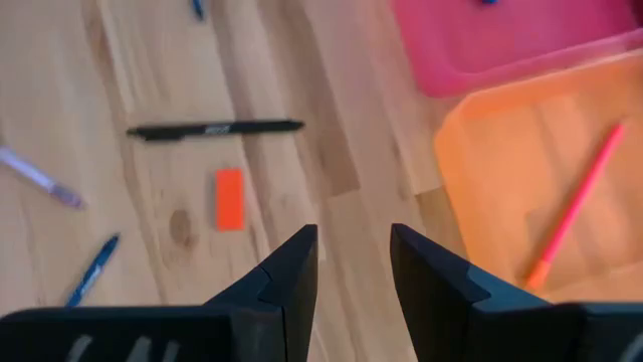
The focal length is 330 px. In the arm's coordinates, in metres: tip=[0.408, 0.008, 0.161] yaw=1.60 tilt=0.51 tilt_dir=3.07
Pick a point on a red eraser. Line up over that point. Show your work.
Red eraser: pixel (230, 197)
Spot straight below the gripper: (329, 233)
Offset right in the image: about -0.084 m
Offset up in the image: about 0.029 m
Image right, in the arm's axes = (cos(yaw), sin(yaw)) = (cos(1.60), sin(1.60)) = (-0.029, 1.000)
Image up, in the arm's axes = (-sin(yaw), cos(yaw)) = (-1.000, -0.029)
Move = offset right * image right + offset up * image up = -0.084 * (-0.029, 1.000) + 0.029 * (-1.000, -0.029) = (-0.027, -0.085) m
Goal = tip + move = (0.408, 0.008) + (-0.027, -0.085) = (0.381, -0.077) m
Length of the move = sqrt((-0.027)^2 + (-0.085)^2) = 0.089 m
Lined up before the move (within 0.02 m)? 0.089 >= 0.02, so no
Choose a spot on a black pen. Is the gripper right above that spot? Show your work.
Black pen: pixel (217, 128)
Spot straight below the gripper: (329, 233)
Offset right in the image: about -0.096 m
Offset up in the image: about 0.089 m
Image right, in the arm's axes = (cos(yaw), sin(yaw)) = (cos(1.60), sin(1.60)) = (-0.029, 1.000)
Image up, in the arm's axes = (-sin(yaw), cos(yaw)) = (-1.000, -0.029)
Move = offset right * image right + offset up * image up = -0.096 * (-0.029, 1.000) + 0.089 * (-1.000, -0.029) = (-0.086, -0.099) m
Goal = tip + move = (0.408, 0.008) + (-0.086, -0.099) = (0.322, -0.091) m
Length of the move = sqrt((-0.086)^2 + (-0.099)^2) = 0.131 m
Lined up (within 0.02 m)? 0.131 >= 0.02, so no
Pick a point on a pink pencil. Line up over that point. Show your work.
Pink pencil: pixel (578, 205)
Spot straight below the gripper: (329, 233)
Offset right in the image: about 0.228 m
Offset up in the image: about 0.024 m
Image right, in the arm's axes = (cos(yaw), sin(yaw)) = (cos(1.60), sin(1.60)) = (-0.029, 1.000)
Image up, in the arm's axes = (-sin(yaw), cos(yaw)) = (-1.000, -0.029)
Move = offset right * image right + offset up * image up = 0.228 * (-0.029, 1.000) + 0.024 * (-1.000, -0.029) = (-0.031, 0.227) m
Goal = tip + move = (0.408, 0.008) + (-0.031, 0.227) = (0.377, 0.235) m
Length of the move = sqrt((-0.031)^2 + 0.227^2) = 0.229 m
Lined up before the move (within 0.02 m)? 0.229 >= 0.02, so no
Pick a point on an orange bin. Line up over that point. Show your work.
Orange bin: pixel (503, 172)
Spot straight below the gripper: (329, 233)
Offset right in the image: about 0.162 m
Offset up in the image: about 0.055 m
Image right, in the arm's axes = (cos(yaw), sin(yaw)) = (cos(1.60), sin(1.60)) = (-0.029, 1.000)
Image up, in the arm's axes = (-sin(yaw), cos(yaw)) = (-1.000, -0.029)
Move = offset right * image right + offset up * image up = 0.162 * (-0.029, 1.000) + 0.055 * (-1.000, -0.029) = (-0.060, 0.160) m
Goal = tip + move = (0.408, 0.008) + (-0.060, 0.160) = (0.348, 0.168) m
Length of the move = sqrt((-0.060)^2 + 0.160^2) = 0.171 m
Lined up before the move (within 0.02 m)? 0.171 >= 0.02, so no
